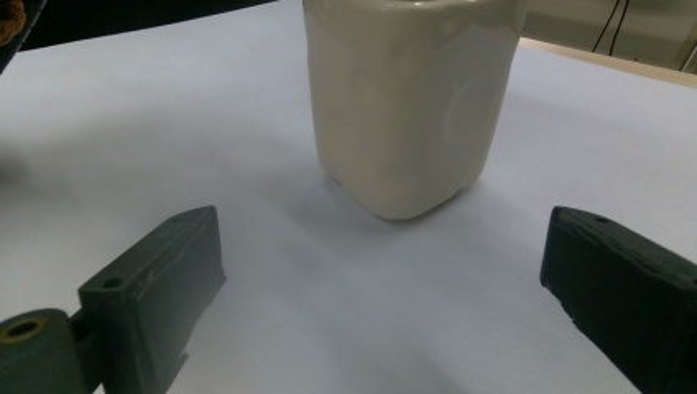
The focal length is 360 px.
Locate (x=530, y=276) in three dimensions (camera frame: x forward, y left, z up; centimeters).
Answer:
(16.4, -8.4, -3.7)

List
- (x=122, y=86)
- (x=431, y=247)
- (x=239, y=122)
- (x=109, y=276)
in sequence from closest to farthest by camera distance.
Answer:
(x=109, y=276)
(x=431, y=247)
(x=239, y=122)
(x=122, y=86)

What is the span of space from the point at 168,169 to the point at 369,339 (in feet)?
0.58

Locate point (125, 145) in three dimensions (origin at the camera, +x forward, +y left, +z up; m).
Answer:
(0.265, 0.165, 0.038)

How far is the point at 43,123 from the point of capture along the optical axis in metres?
0.29

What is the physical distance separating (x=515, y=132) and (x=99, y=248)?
27.3 cm

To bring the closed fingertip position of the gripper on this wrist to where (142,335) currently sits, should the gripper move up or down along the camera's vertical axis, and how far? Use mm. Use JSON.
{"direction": "down", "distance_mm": 17}

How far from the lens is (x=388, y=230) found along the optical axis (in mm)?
188

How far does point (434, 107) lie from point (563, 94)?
0.22 meters

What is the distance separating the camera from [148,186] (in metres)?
0.23

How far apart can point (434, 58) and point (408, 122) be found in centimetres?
2.6

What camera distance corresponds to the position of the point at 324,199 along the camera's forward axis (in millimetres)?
209

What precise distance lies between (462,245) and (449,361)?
61mm

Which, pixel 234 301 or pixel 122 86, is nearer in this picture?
pixel 234 301

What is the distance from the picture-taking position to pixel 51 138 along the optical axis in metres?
0.28

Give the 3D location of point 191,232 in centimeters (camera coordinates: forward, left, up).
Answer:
(7.7, 3.4, -0.8)

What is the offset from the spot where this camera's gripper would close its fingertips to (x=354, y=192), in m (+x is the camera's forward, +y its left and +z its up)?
(0.081, 0.005, 0.008)

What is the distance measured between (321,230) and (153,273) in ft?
0.42

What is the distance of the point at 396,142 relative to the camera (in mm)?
152

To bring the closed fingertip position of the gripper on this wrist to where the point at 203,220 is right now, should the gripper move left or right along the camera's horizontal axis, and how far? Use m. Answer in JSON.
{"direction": "left", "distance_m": 0.042}

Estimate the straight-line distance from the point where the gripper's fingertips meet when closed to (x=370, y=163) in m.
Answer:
0.06

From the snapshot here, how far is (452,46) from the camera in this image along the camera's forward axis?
0.436 feet

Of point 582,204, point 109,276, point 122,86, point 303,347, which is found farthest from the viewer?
point 122,86

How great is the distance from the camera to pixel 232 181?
226 mm

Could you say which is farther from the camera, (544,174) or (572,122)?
(572,122)

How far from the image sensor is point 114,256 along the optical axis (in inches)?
7.13
